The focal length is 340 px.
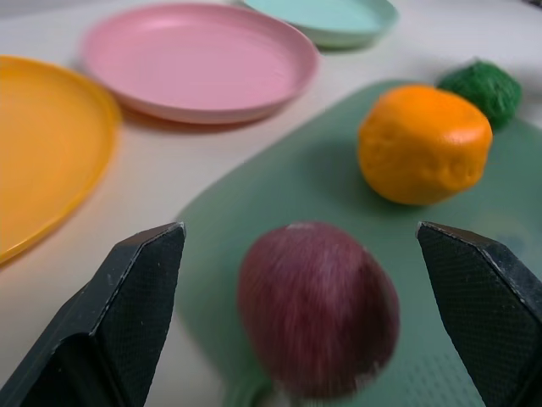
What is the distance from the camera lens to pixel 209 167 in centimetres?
21.8

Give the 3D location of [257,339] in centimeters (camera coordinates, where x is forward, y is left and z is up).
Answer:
(10.1, 0.4, -4.1)

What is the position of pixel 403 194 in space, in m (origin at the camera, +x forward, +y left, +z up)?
(0.181, -0.072, 0.006)

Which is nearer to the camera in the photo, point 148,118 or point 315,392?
point 315,392

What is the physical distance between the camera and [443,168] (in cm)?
16.6

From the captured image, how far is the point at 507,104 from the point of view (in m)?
0.233

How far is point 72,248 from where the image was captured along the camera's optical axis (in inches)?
6.68

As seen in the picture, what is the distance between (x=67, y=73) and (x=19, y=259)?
14.2 cm

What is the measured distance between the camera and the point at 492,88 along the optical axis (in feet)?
0.766

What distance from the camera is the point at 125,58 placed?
29.0cm

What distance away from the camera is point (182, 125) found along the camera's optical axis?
0.245 meters

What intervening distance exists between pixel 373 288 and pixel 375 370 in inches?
0.94

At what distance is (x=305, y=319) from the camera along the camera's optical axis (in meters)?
0.094

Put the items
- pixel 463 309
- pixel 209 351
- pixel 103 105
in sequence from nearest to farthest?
pixel 463 309
pixel 209 351
pixel 103 105

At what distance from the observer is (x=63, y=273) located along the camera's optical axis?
16.0 centimetres

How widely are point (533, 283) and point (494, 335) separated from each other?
0.043 feet

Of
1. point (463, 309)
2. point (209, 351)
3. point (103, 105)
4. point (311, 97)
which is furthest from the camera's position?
point (311, 97)

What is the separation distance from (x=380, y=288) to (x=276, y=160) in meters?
0.136

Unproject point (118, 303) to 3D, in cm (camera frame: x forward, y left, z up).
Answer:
(6.2, 2.8, -1.8)

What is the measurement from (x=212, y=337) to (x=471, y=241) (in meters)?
0.107

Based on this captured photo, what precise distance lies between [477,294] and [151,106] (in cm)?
21.9

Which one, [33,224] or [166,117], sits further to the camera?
[166,117]

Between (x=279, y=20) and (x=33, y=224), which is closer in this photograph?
(x=33, y=224)
